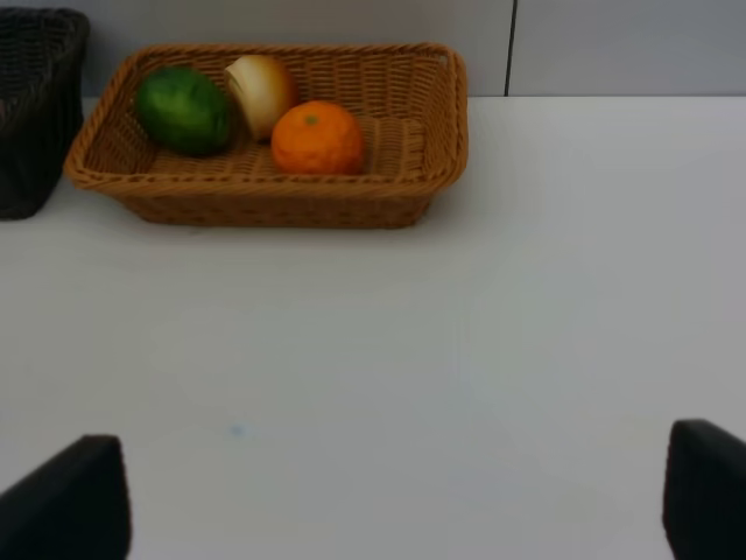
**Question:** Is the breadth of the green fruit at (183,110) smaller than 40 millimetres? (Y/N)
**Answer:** N

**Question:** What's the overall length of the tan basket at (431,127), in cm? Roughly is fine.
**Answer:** 29 centimetres

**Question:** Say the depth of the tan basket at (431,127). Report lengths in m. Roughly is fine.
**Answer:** 0.59 metres

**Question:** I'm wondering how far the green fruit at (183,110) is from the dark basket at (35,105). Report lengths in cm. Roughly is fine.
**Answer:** 11 centimetres

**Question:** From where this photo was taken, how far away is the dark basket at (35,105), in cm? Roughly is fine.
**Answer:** 52 centimetres

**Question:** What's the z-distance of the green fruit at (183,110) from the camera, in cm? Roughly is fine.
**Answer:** 57 centimetres

